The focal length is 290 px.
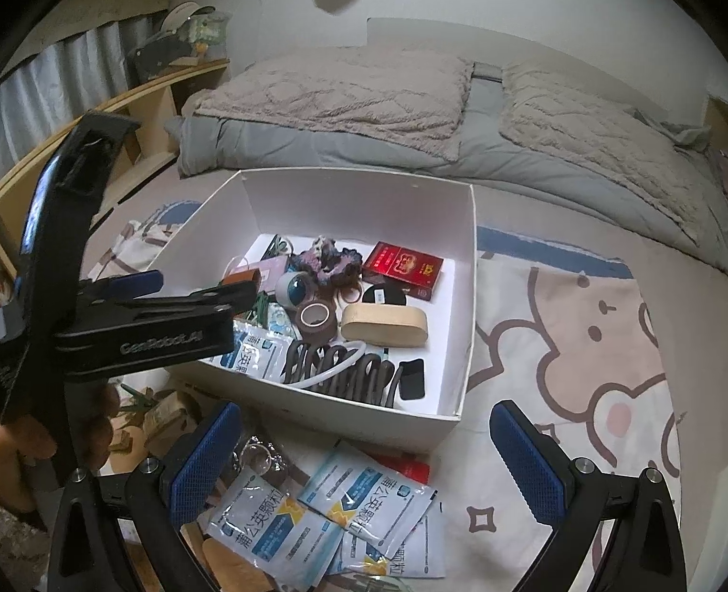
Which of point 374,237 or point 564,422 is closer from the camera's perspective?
point 564,422

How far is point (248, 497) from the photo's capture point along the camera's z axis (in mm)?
171

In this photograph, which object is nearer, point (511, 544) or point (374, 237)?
point (511, 544)

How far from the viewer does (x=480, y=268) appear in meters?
0.358

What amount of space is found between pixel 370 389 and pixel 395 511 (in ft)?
0.330

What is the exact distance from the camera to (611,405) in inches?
9.05

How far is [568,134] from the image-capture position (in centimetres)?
49.8

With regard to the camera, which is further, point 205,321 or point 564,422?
point 564,422

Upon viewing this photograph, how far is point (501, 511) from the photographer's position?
18.2cm

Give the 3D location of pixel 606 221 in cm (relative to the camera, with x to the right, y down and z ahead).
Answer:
(58.3, -19.4, 51.7)

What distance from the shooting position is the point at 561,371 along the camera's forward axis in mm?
273

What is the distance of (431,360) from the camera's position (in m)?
0.292

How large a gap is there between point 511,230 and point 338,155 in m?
0.403

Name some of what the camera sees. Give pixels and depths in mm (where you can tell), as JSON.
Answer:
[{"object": "wooden case", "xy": [384, 321], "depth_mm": 278}, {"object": "red cigarette pack", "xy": [406, 266], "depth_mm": 348}, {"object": "white box", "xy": [465, 333]}, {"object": "cartoon-print sheet", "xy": [580, 333], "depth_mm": 303}]

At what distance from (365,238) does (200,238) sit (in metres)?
0.217

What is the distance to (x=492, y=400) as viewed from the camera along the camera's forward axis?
0.258 metres

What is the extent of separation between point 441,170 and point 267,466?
0.627 meters

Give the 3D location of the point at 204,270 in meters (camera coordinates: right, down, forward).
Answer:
(-0.202, -0.035, 0.334)
